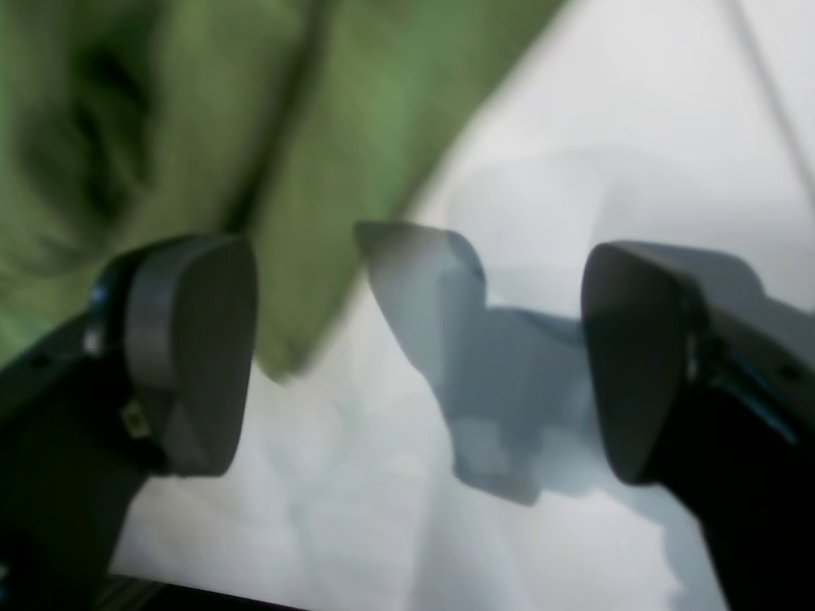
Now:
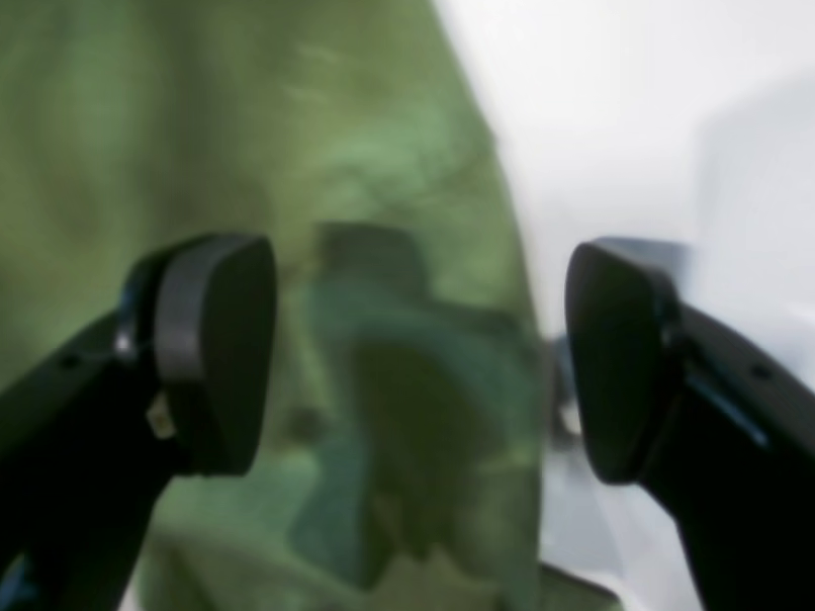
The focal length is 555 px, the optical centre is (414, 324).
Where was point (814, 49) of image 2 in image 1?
out of view
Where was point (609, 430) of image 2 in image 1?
on the gripper
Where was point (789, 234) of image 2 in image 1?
out of view
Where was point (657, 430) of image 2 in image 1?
on the gripper
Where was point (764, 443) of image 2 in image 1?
on the gripper
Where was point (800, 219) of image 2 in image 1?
out of view
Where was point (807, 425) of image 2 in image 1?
on the gripper
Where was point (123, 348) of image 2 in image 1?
on the gripper
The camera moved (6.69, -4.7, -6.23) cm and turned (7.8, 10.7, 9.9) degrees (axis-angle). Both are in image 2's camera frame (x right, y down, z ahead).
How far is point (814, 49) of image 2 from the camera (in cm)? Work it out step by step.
Same point in image 1: out of view, so can't triangulate
Depth ≈ 9.1 cm
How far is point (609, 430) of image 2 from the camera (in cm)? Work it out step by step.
Same point in image 1: it moves with the camera, so can't triangulate
Depth ≈ 8.7 cm
